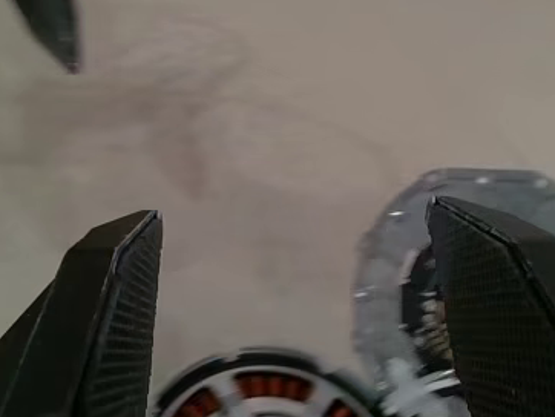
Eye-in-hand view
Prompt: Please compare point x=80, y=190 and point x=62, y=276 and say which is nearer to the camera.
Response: point x=62, y=276

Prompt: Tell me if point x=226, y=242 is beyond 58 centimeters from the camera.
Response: no

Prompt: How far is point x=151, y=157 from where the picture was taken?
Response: 32.3 centimeters

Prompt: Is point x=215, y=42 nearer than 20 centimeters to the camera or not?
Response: no

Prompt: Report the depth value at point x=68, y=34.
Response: 20.3 centimeters

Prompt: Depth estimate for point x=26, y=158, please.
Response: 30.8 centimeters

